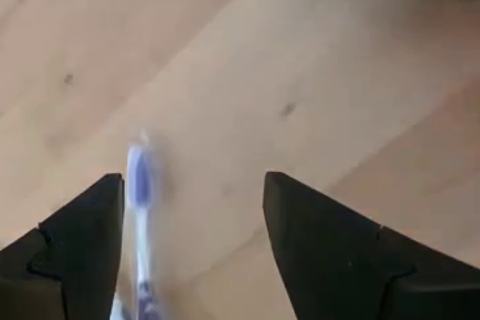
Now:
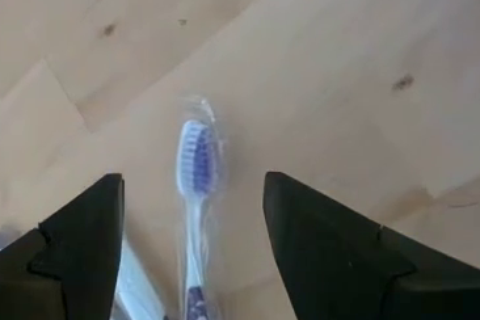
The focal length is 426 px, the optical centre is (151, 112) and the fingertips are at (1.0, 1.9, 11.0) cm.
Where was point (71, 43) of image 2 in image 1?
[38, 91]
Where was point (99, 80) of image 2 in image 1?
[61, 120]
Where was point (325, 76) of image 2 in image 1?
[233, 108]
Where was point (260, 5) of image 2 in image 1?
[183, 55]
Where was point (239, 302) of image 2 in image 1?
[180, 292]
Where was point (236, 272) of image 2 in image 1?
[176, 267]
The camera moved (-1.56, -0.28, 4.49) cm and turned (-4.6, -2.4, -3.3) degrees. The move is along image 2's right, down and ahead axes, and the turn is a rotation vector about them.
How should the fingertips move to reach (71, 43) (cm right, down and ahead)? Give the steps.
In image 1: (38, 91)
Lens distortion: small
Corrected for the turn = (38, 91) rotated by (4.6, 2.4, 3.3) degrees = (58, 51)
Parallax in x = 58 − 71 = -13 px
Pixels from centre = 58 − 151 = -93 px
Depth = (focal length × move right − pixels from centre × move ahead) / parallax = (426 × (-1.56) − (-93) × 4.49) / (-13) = (-664.56 − (-417.57)) / (-13) = -246.99 / (-13) = 19.0 cm
Right of the camera = (x − centre x) × depth / focal length = (71 − 151) × 19.0 / 426 = -3.6 cm
Down from the camera = (y − centre y) × depth / focal length = (43 − 112) × 19.0 / 426 = -3.1 cm
Offset = (right, down, depth) − fingertips = (-3.6, -3.1, 19.0) − (1.0, 1.9, 11.0) = (-4.6, -5.0, 8.0) cm
Between the fingers? no
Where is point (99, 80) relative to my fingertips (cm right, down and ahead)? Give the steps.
In image 1: (61, 120)
Lens distortion: small
Corrected for the turn = (61, 120) rotated by (4.6, 2.4, 3.3) degrees = (80, 81)
Parallax in x = 80 − 99 = -19 px
Pixels from centre = 80 − 151 = -71 px
Depth = (focal length × move right − pixels from centre × move ahead) / parallax = (426 × (-1.56) − (-71) × 4.49) / (-19) = (-664.56 − (-318.79)) / (-19) = -345.77 / (-19) = 18.2 cm
Right of the camera = (x − centre x) × depth / focal length = (99 − 151) × 18.2 / 426 = -2.2 cm
Down from the camera = (y − centre y) × depth / focal length = (80 − 112) × 18.2 / 426 = -1.4 cm
Offset = (right, down, depth) − fingertips = (-2.2, -1.4, 18.2) − (1.0, 1.9, 11.0) = (-3.2, -3.3, 7.2) cm
Between the fingers? no
